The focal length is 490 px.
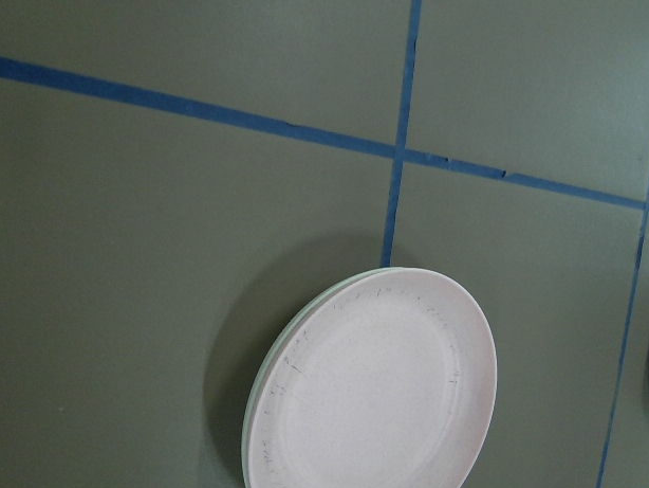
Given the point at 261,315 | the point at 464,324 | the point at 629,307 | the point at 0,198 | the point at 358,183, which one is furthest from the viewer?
the point at 629,307

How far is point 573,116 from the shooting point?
0.50 metres

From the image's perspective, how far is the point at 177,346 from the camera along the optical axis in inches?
12.28

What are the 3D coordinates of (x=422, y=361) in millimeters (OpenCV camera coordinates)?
(80, 97, 404)

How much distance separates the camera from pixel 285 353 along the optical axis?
328 millimetres

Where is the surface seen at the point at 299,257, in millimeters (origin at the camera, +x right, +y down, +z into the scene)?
(-18, 10, 351)

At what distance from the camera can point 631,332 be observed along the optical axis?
2.016 feet

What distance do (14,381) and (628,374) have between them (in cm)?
66.5

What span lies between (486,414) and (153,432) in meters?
0.28

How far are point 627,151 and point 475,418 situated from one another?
357 mm

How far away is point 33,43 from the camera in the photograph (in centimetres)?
25.3

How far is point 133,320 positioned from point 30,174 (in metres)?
0.10

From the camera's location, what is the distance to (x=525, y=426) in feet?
1.70

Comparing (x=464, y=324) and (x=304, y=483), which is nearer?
(x=304, y=483)

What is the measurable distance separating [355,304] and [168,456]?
160mm

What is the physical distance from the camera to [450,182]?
1.379 feet

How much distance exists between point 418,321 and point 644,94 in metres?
0.41

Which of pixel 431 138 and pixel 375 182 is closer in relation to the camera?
pixel 375 182

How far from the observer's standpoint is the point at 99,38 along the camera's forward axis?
0.27 meters

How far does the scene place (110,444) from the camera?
29.7 centimetres

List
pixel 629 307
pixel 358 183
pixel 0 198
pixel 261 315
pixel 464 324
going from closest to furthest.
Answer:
pixel 0 198 < pixel 261 315 < pixel 358 183 < pixel 464 324 < pixel 629 307

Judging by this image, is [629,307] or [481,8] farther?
[629,307]

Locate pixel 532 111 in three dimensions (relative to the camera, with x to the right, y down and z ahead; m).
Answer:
(0.195, -0.124, 0.464)
